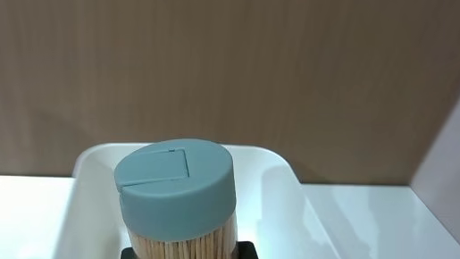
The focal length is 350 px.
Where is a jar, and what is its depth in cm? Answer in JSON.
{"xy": [175, 183], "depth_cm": 11.9}
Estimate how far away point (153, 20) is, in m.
0.35
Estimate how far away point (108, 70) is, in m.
0.38
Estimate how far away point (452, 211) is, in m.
0.42
